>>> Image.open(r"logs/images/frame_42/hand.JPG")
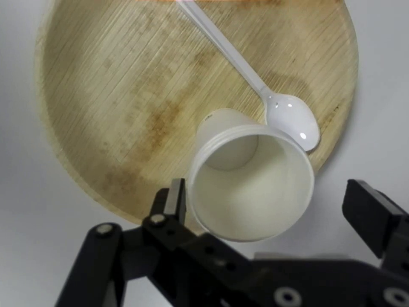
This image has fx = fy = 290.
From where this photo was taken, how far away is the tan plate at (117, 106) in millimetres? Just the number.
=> 250
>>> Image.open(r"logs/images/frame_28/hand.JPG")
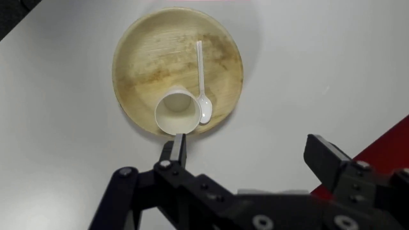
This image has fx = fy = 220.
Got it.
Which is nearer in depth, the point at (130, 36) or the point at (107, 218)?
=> point at (107, 218)
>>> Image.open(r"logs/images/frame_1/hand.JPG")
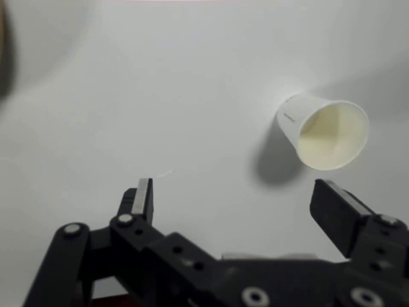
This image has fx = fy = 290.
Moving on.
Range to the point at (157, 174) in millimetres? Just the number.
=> 417
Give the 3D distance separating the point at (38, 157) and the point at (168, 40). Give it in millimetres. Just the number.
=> 235
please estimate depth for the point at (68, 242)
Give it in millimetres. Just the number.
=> 95
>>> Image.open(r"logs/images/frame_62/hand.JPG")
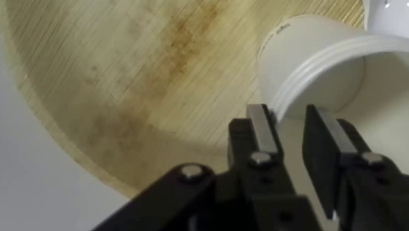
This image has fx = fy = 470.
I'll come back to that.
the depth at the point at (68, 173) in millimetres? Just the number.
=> 309
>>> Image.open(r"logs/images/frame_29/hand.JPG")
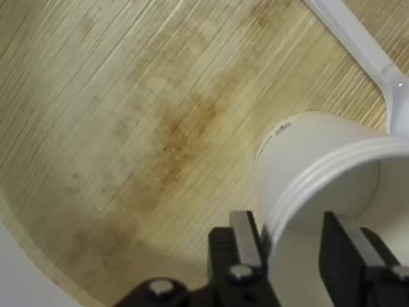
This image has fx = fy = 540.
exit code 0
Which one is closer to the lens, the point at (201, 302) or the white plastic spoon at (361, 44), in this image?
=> point at (201, 302)
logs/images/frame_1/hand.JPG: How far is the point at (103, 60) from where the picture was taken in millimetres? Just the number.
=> 343
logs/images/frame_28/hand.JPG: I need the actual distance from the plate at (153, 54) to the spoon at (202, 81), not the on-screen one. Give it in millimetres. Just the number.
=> 109
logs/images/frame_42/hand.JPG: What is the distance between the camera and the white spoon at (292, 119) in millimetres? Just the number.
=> 256
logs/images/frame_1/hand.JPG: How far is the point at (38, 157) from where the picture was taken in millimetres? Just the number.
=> 379
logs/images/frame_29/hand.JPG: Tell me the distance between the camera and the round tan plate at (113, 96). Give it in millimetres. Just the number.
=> 244
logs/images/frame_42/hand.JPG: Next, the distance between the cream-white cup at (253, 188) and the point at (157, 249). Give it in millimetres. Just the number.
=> 145
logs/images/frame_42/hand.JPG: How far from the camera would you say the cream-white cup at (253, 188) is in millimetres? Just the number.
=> 241
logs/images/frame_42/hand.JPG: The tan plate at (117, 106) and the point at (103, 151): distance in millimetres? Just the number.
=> 43
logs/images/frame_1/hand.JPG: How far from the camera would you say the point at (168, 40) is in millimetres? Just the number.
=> 346
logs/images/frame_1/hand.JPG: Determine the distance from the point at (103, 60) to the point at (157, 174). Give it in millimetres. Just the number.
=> 171
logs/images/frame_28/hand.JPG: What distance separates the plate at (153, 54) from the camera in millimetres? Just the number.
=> 427
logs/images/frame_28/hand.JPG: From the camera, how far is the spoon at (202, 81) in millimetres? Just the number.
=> 448
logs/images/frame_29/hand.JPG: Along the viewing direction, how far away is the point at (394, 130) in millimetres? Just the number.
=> 248
